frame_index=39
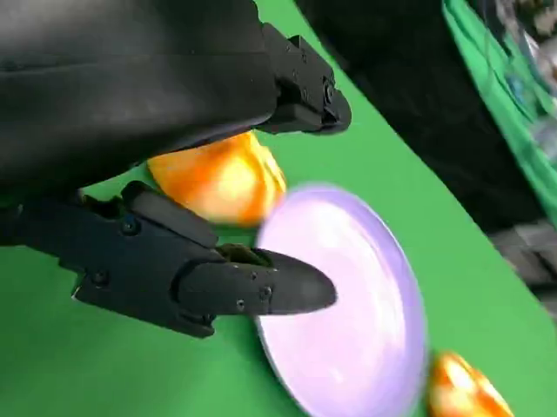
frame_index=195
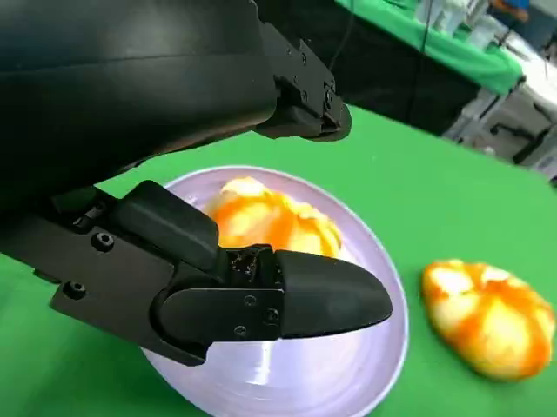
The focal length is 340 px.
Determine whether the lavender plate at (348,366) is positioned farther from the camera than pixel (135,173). No.
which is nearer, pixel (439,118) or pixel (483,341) Pixel (483,341).
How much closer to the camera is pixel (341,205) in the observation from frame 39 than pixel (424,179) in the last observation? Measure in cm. 13.0cm.
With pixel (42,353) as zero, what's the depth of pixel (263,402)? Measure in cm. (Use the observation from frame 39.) ~5.9cm.
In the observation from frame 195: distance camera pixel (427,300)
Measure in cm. ~29.2cm.
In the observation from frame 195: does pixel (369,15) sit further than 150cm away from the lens No.
